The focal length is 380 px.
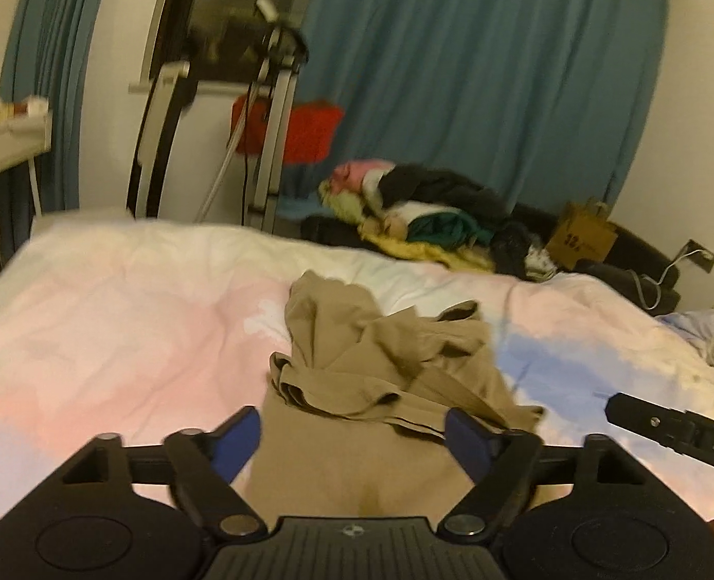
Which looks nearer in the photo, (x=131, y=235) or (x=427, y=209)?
(x=131, y=235)

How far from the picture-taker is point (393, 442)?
298mm

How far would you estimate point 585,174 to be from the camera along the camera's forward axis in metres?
1.623

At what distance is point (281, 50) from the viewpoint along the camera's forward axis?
2.813 ft

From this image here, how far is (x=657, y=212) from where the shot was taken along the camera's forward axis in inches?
56.37

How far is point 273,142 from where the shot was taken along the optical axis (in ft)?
3.179

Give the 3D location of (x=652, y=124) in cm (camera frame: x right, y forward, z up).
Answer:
(154.4, 142.0, 90.9)

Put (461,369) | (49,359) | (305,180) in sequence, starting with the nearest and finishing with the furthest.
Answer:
(49,359) → (461,369) → (305,180)

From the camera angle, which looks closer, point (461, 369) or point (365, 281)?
point (461, 369)

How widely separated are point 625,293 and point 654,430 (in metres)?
1.273

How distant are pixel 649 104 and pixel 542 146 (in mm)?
782

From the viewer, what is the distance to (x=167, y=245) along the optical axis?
1.643ft

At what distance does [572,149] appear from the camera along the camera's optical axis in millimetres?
1557

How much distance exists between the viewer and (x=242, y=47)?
136.9 cm

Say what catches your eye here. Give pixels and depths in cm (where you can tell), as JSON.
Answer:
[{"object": "bed", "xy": [108, 323], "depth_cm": 34.6}, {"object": "garment", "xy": [376, 368]}]

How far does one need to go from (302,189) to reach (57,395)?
1322 millimetres

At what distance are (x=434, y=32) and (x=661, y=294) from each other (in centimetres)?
138.8

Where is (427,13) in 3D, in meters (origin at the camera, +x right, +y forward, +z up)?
(0.286, 1.244, 1.135)
